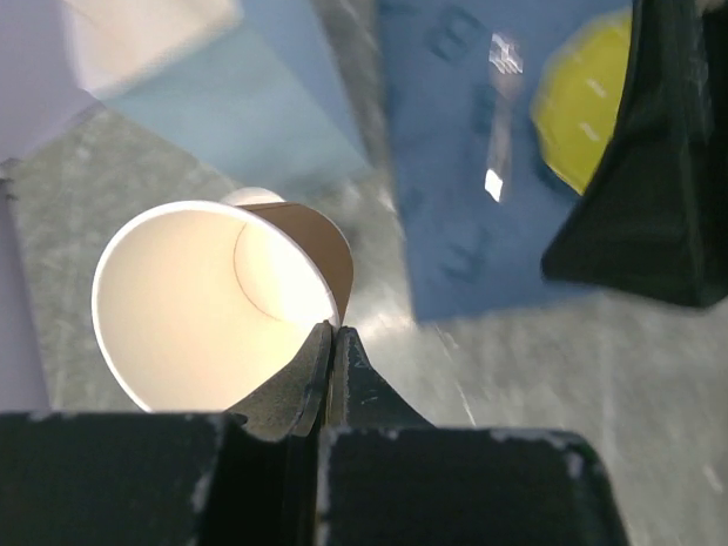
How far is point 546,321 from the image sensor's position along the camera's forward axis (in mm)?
437

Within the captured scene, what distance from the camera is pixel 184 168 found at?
574mm

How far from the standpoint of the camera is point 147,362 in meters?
0.168

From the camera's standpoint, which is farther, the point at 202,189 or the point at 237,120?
the point at 202,189

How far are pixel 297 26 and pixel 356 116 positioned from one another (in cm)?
14.9

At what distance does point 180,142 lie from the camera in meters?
0.349

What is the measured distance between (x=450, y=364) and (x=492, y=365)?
0.133 ft

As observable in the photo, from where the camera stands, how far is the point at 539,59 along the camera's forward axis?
0.464m

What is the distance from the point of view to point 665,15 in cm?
12.8

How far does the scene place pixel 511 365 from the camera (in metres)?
0.441

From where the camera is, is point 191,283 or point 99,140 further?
point 99,140

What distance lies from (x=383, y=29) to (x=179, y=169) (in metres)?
0.298

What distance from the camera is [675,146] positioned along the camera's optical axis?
139 mm

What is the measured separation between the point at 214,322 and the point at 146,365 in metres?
0.037

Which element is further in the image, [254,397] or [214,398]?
[214,398]

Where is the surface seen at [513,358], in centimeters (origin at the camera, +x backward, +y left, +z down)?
(-44.1, -14.4, 8.2)

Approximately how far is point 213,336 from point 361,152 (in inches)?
12.73

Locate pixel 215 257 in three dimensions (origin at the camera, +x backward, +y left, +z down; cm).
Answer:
(-19.9, 6.5, -0.7)

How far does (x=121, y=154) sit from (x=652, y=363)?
2.156 ft

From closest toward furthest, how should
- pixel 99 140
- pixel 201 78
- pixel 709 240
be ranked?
pixel 709 240 → pixel 201 78 → pixel 99 140

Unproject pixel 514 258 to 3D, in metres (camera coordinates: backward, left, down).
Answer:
(-0.446, -0.146, -0.014)

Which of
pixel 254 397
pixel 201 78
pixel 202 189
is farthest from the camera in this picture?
pixel 202 189

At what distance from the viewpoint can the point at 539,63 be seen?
1.520 feet
